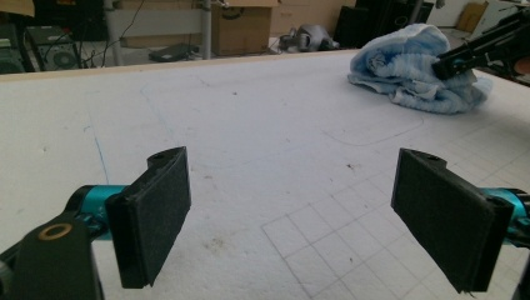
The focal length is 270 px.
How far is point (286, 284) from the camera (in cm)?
13.7
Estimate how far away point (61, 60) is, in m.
1.25
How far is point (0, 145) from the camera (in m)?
0.19
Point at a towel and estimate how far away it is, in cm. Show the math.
Position in the image: (405, 71)
Edges: (406, 106), (440, 33)
Span in the image = √((440 − 406)² + (106 − 33)²) = 81 px
Real span ≈ 9.9 cm
Distance = focal length × real span ÷ span in the image = 270 × 9.9 ÷ 81 = 33.0 cm
